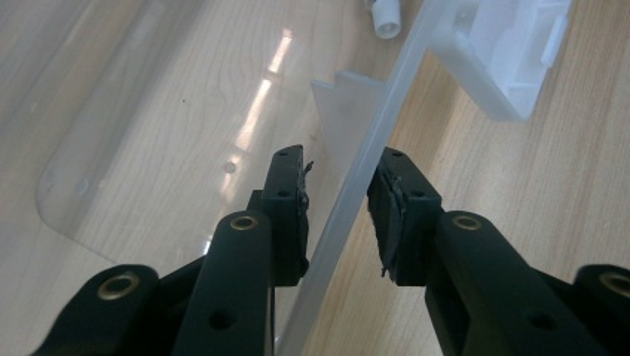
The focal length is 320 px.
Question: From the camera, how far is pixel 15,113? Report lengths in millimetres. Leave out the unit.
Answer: 199

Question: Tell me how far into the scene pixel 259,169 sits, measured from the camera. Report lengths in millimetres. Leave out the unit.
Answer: 175

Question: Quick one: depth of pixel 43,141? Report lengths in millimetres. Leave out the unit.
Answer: 192

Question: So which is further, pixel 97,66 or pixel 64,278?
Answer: pixel 97,66

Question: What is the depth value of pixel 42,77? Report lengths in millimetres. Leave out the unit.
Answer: 203

